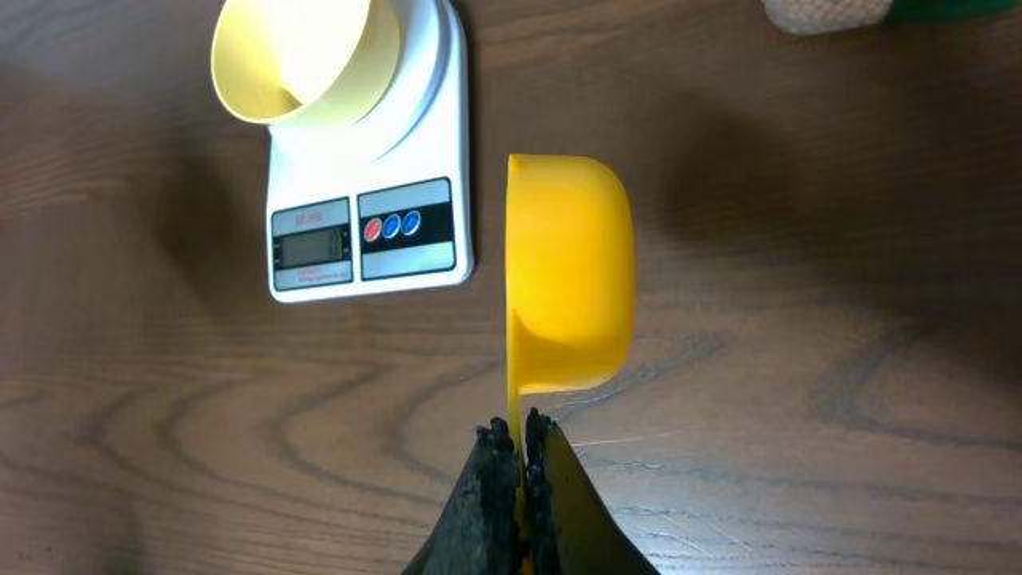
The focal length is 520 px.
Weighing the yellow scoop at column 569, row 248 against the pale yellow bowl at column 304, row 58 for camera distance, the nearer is the yellow scoop.
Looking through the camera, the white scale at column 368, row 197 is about 321 mm away.
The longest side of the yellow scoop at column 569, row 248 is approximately 49 mm.
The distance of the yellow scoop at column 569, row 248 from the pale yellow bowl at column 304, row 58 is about 305 mm.
